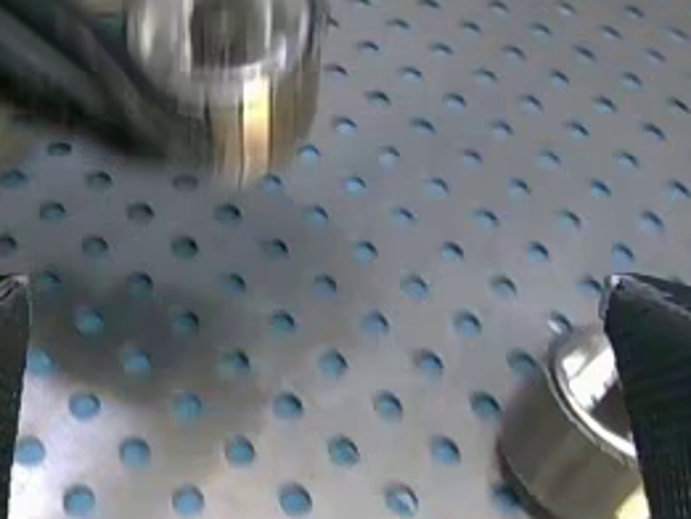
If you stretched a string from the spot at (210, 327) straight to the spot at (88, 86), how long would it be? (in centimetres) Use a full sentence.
distance from the spot at (210, 327) to the spot at (88, 86) is roughly 8 cm
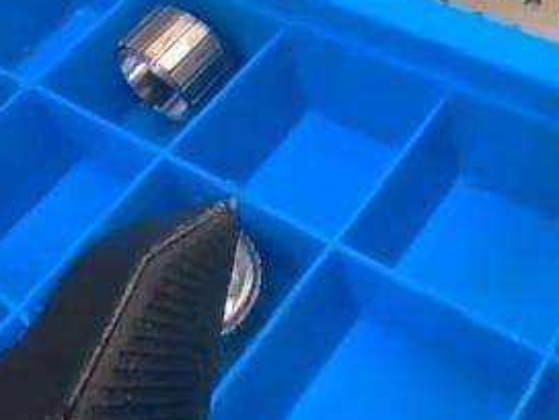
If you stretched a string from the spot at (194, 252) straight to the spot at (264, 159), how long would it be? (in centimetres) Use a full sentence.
distance from the spot at (194, 252) to the spot at (264, 159) is roughly 16 cm
